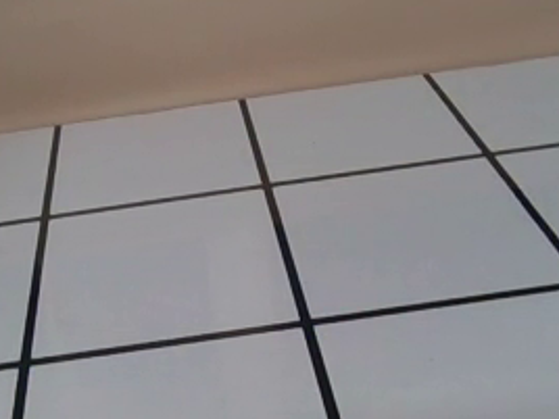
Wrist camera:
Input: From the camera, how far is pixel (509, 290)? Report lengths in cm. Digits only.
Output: 29.8
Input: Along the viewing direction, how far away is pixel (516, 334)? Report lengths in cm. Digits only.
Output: 27.6
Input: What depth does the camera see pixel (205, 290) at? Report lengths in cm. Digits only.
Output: 30.9
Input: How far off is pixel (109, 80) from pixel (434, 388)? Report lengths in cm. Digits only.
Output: 29.3
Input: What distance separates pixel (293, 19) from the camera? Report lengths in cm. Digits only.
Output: 47.9
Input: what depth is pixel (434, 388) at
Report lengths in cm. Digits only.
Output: 25.7
